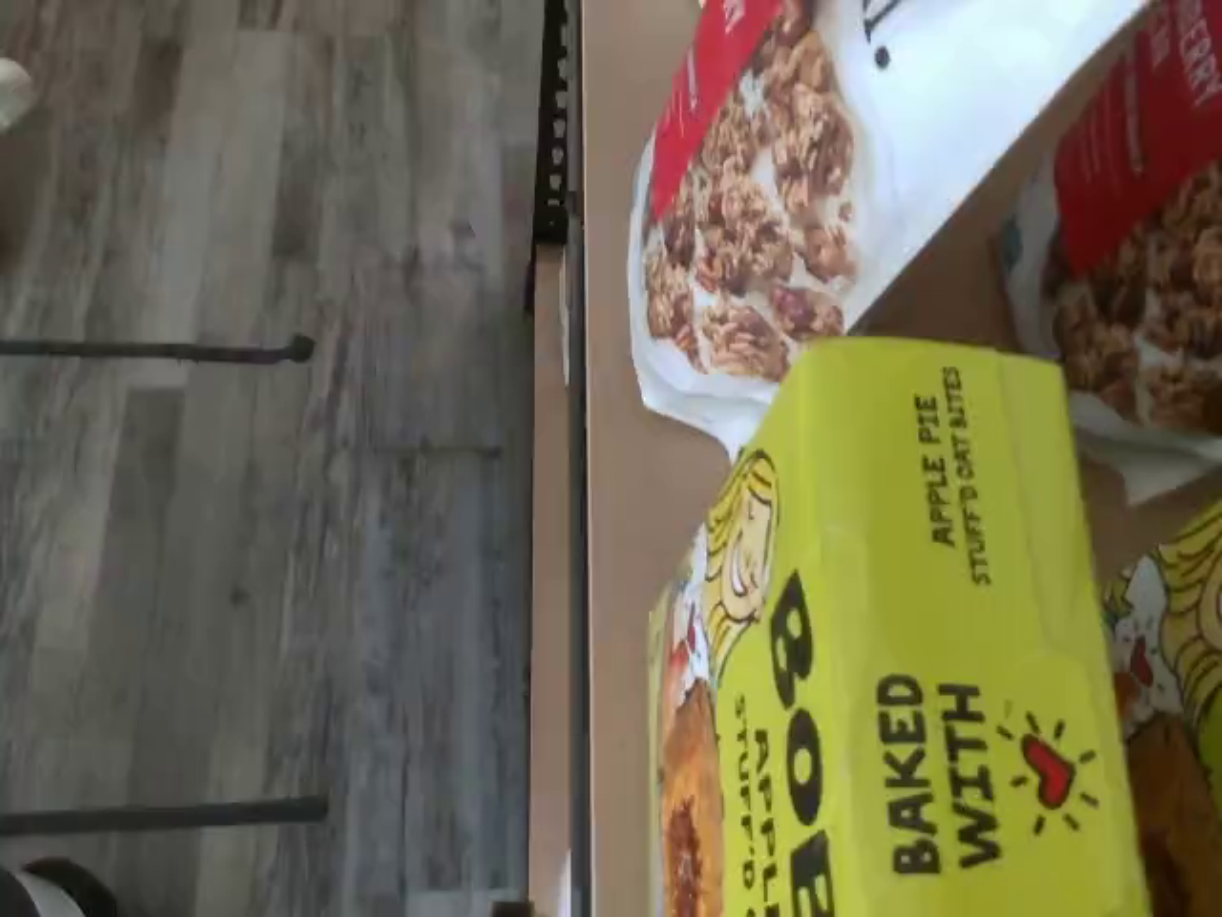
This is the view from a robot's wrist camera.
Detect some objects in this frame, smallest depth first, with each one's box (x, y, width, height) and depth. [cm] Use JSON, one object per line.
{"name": "yellow snack box", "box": [649, 338, 499, 579], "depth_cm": 17.7}
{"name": "granola bag", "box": [628, 0, 514, 455], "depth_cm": 27.1}
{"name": "granola bag", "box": [1104, 504, 118, 413], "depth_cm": 27.8}
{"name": "granola bag", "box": [1001, 0, 221, 501], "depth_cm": 34.4}

